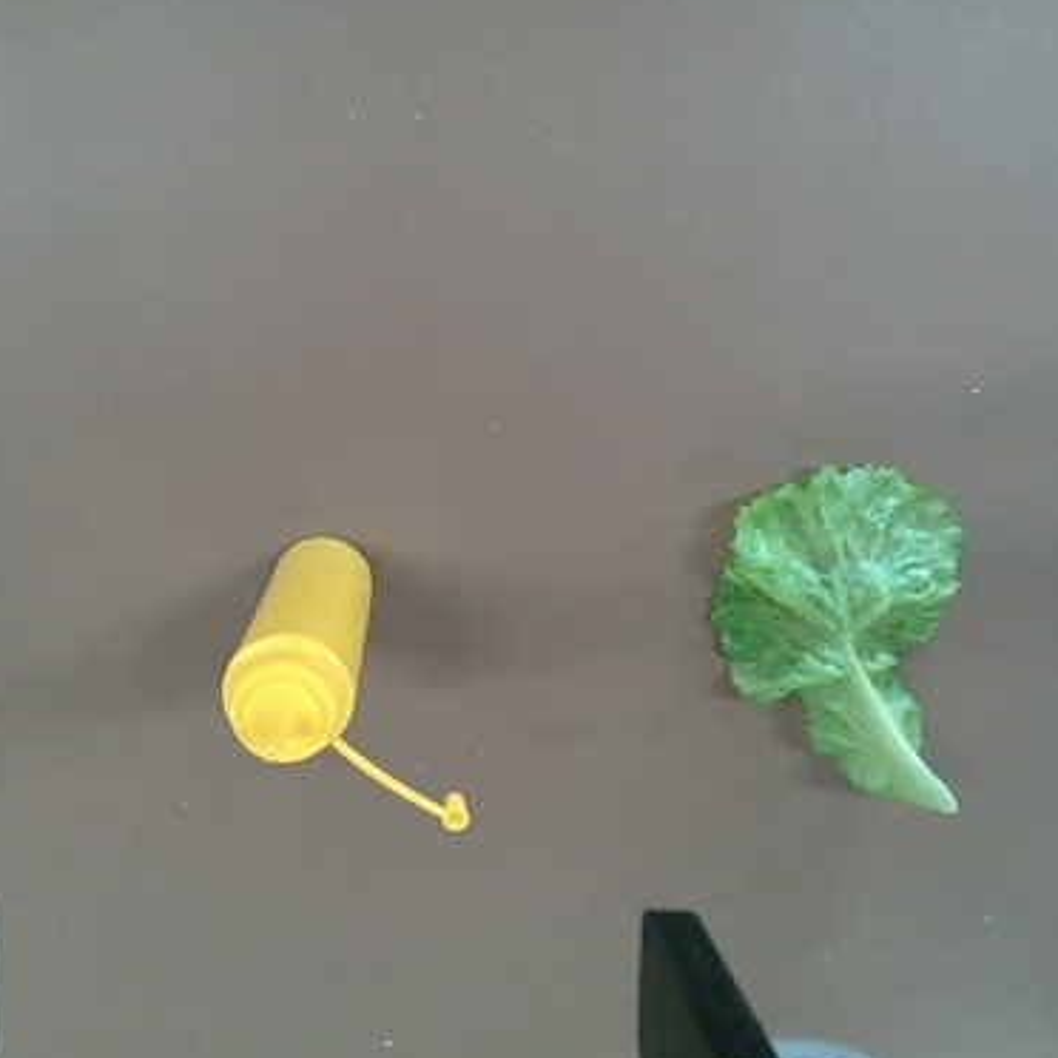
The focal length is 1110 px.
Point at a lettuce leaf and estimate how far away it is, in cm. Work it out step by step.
Pixel: (837, 578)
Edge pixels: (833, 758), (839, 471)
Size in the image = √((839 − 833)² + (758 − 471)²) = 287 px
Real size ≈ 13.8 cm
Depth = focal length × real size / size in the image = 1110 × 13.8 / 287 = 53.4 cm
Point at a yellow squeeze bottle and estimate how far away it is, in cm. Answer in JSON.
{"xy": [294, 672], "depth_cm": 38.4}
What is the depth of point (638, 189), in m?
0.475
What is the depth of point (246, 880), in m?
0.578
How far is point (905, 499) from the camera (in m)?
0.505
